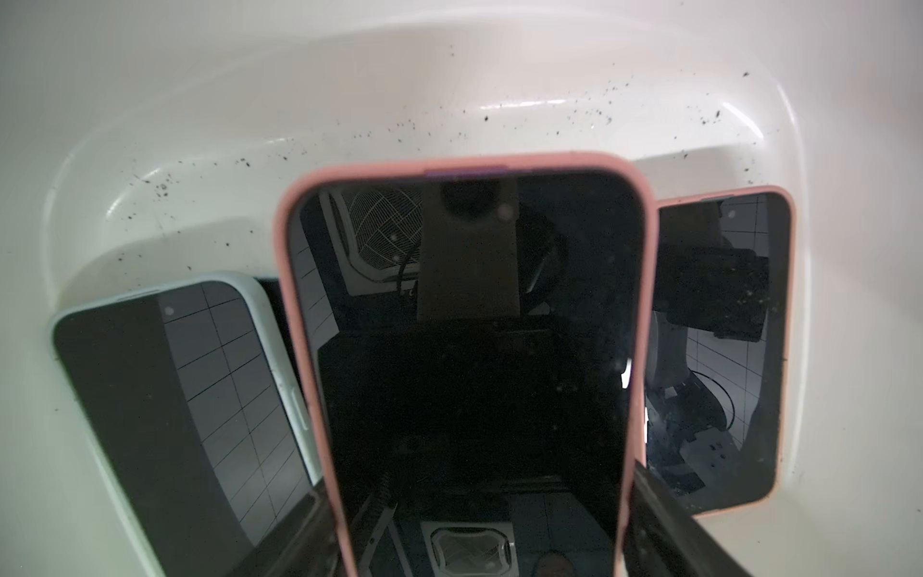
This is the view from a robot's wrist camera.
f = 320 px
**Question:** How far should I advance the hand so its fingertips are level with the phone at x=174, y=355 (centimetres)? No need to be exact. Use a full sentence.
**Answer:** Looking down the gripper's axis, the fingertips are behind the phone at x=174, y=355 by 3 centimetres.

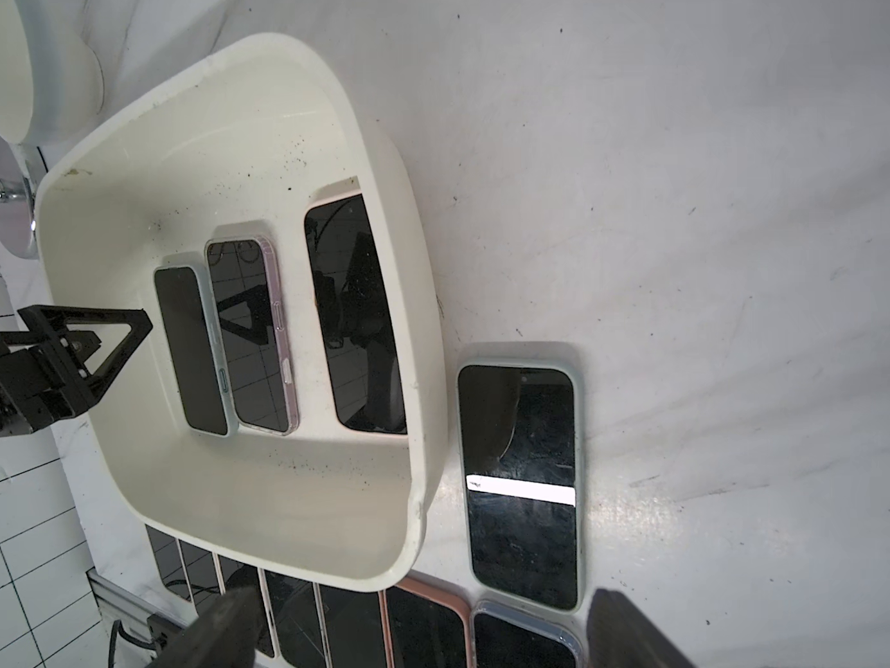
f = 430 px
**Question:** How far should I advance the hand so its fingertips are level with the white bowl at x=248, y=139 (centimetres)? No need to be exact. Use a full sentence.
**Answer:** Looking down the gripper's axis, the fingertips are behind the white bowl at x=248, y=139 by 28 centimetres.

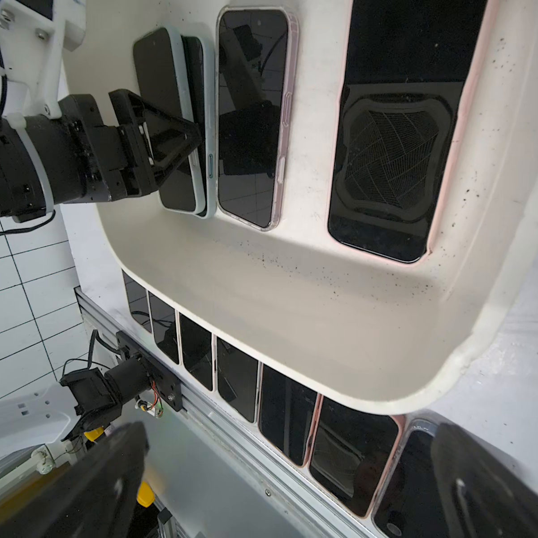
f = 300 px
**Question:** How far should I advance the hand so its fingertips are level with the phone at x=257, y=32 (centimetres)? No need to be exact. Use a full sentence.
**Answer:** Looking down the gripper's axis, the fingertips are behind the phone at x=257, y=32 by 20 centimetres.

